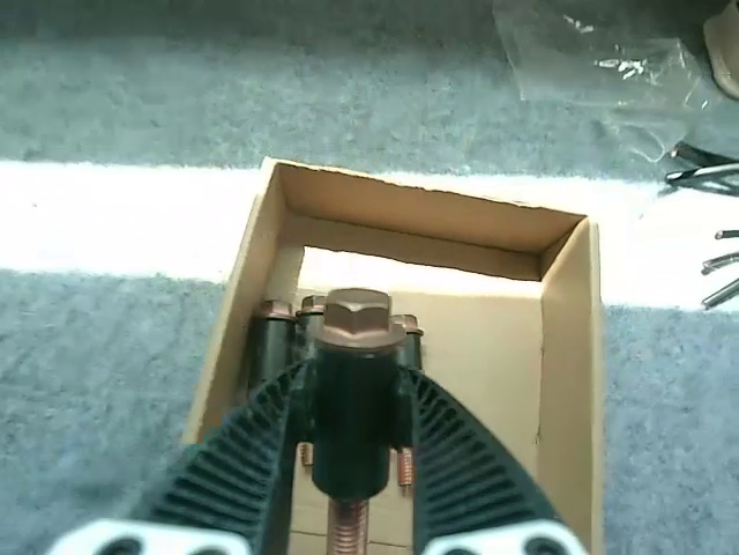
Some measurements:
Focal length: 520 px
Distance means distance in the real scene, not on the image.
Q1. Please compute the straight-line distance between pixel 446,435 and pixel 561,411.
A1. distance from pixel 446,435 to pixel 561,411 is roughly 5.9 in

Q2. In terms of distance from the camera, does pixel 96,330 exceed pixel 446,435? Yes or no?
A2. Yes

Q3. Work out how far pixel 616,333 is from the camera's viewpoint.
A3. The distance between the lens and pixel 616,333 is 10.8 in.

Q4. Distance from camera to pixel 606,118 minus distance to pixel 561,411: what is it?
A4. The camera's distance to pixel 606,118 is greater than its distance to pixel 561,411 by 3.7 in.

